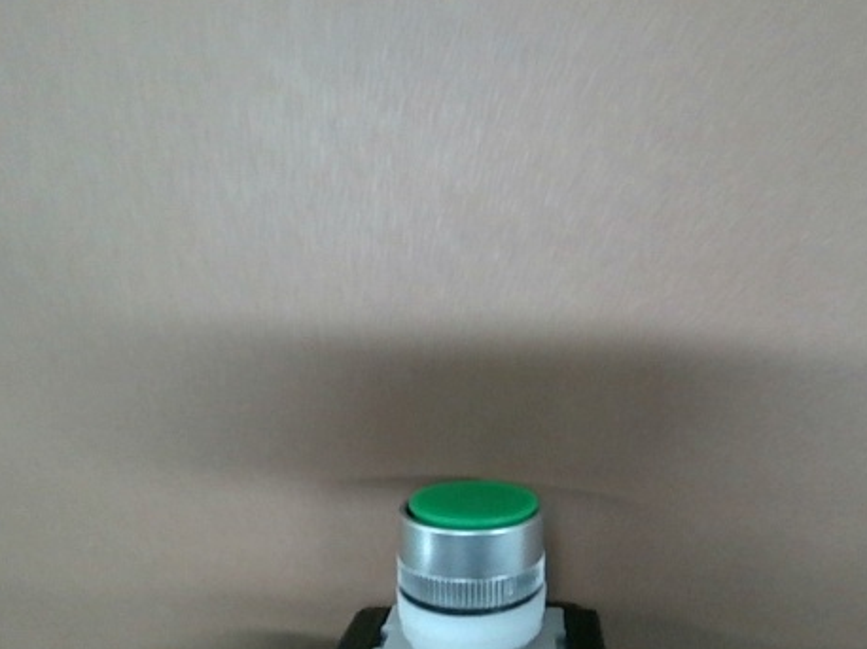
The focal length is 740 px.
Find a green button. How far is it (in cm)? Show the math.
Position in the image: (457, 504)
Edges: (407, 506), (538, 506)
Apparent size = 538 - 407 = 131 px
True size ~ 2.4 cm
Depth = focal length * true size / apparent size = 740 * 2.4 / 131 = 13.6 cm
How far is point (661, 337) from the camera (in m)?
0.149
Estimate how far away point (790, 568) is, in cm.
15.7
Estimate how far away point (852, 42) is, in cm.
14.2
